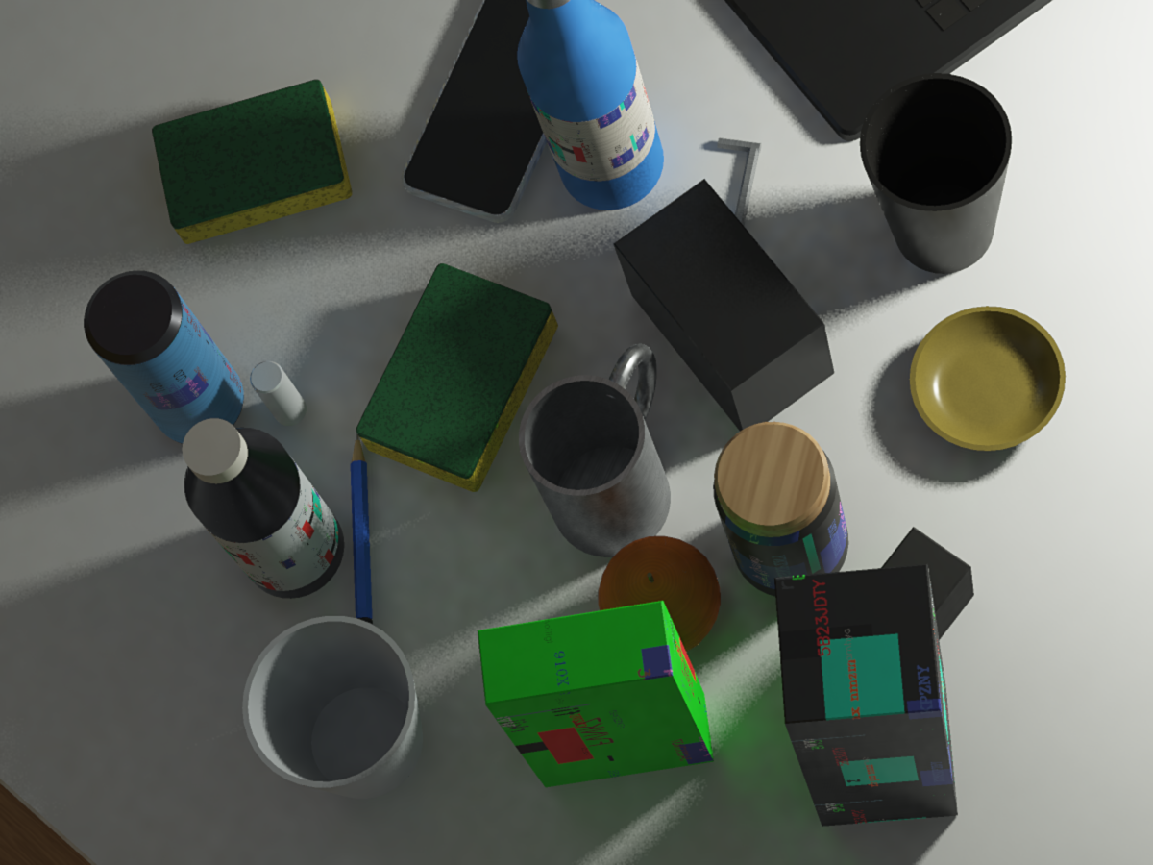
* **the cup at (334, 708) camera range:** 160 cm
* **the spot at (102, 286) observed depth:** 157 cm
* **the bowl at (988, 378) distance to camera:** 161 cm
